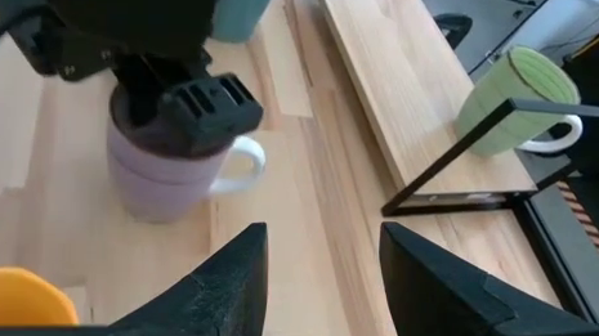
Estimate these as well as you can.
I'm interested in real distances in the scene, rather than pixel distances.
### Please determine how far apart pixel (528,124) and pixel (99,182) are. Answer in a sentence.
A string stretched from pixel (528,124) to pixel (99,182) would measure 40.5 cm.

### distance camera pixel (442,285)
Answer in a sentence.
Pixel (442,285) lies at roughly 7.2 cm from the camera.

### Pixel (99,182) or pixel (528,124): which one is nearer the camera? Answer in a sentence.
Of pixel (99,182) and pixel (528,124), the shallower in depth is pixel (99,182).

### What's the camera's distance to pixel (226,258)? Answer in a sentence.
In this image, the depth of pixel (226,258) is roughly 8.2 cm.

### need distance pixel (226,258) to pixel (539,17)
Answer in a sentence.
The actual distance between pixel (226,258) and pixel (539,17) is close to 298.4 cm.

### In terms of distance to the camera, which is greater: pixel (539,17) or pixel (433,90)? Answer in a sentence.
When pixel (539,17) and pixel (433,90) are compared by camera distance, the farther is pixel (539,17).

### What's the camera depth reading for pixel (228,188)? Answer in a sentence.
Pixel (228,188) has a depth from the camera of 36.3 cm.

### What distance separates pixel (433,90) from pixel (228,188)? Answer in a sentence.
The vector from pixel (433,90) to pixel (228,188) has a length of 30.7 cm.

